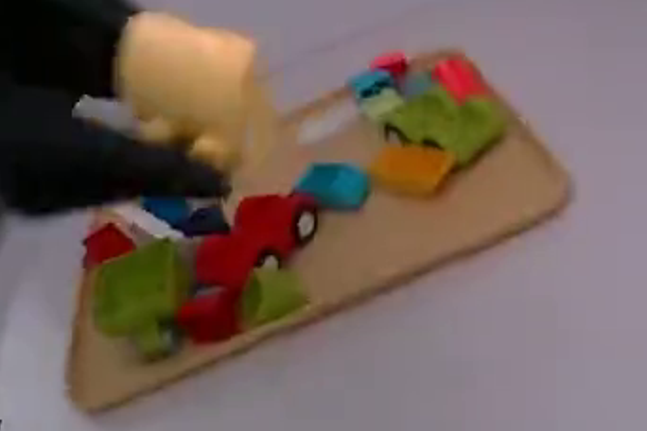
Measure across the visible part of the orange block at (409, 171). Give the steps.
Physical size ≈ 3.7 cm
Edges: (406, 193), (414, 146)
Size in pixels = √((414 - 406)² + (193 - 146)²) = 48 px
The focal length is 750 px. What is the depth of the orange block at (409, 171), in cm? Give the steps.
Distance from the camera = focal length · physical size / size in pixels = 750 · 3.7 / 48 = 57.8 cm
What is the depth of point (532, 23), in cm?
70.9
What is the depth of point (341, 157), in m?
0.631
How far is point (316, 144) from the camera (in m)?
0.662
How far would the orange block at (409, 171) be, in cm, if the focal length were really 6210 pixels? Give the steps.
Distance from the camera = focal length · physical size / size in pixels = 6210 · 3.7 / 48 = 478.7 cm
